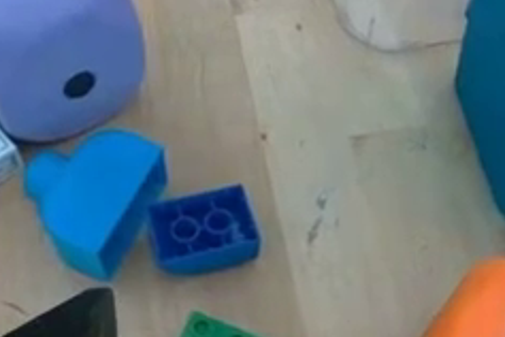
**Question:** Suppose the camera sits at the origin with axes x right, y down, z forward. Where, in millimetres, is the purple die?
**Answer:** (-95, -90, 313)

